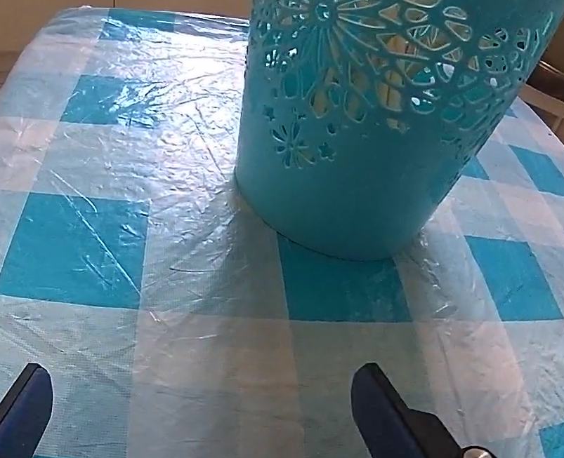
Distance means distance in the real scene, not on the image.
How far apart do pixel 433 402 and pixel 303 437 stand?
0.056 metres

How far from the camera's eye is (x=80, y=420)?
111 millimetres

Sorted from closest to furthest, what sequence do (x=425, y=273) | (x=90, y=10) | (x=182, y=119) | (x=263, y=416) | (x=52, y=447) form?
(x=52, y=447)
(x=263, y=416)
(x=425, y=273)
(x=182, y=119)
(x=90, y=10)

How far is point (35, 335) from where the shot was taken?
0.125 m

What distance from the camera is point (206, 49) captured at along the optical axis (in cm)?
29.8

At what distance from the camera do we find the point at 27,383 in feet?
0.291

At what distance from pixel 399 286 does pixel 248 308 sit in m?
0.071

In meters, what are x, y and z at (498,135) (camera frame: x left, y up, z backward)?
(-0.190, 0.081, -0.334)

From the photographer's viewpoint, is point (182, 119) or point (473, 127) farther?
point (182, 119)

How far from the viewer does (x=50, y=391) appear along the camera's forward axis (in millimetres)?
102

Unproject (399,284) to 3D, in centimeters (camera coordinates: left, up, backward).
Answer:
(-5.3, -2.4, -18.7)

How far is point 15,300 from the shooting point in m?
0.131

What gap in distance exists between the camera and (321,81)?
0.446 ft

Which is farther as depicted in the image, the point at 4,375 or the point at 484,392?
the point at 484,392

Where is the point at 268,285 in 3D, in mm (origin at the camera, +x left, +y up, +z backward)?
(5, -22, -169)

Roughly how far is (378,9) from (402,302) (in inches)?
4.67

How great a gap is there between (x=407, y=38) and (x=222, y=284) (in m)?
0.109

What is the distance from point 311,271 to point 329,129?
6.2cm

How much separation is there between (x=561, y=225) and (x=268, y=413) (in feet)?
0.850

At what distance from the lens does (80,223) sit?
0.535 feet

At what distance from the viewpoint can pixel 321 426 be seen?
13.3cm

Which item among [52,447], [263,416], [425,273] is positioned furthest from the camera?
[425,273]
